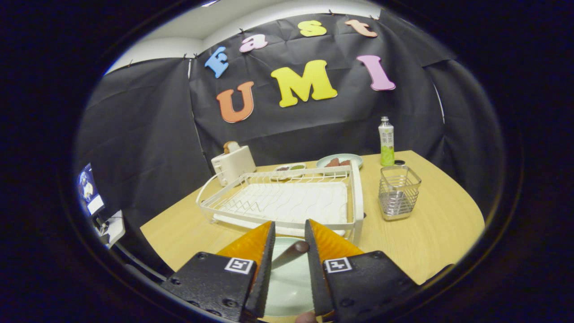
Measure how far the green bottle seen at (386, 141) and the white dish rack seen at (287, 202) are from each other. Round it.

43 cm

Do you think the white dish rack seen at (287, 202) or point (319, 85) is closer to the camera?

the white dish rack seen at (287, 202)

Which object lies further away from the lens, the white toaster seen at (233, 163) or the green bottle seen at (386, 141)?

the white toaster

From where this photo was taken, how far away is point (270, 175)? Round it.

50 cm

From the viewpoint of this shot, is point (182, 190) under 36 cm away? Yes or no?

no

Point (274, 167) vs point (345, 216), which is nearer the lens?

point (345, 216)

So is point (213, 124) further from the camera than 190 cm, would you say? Yes or no?

no

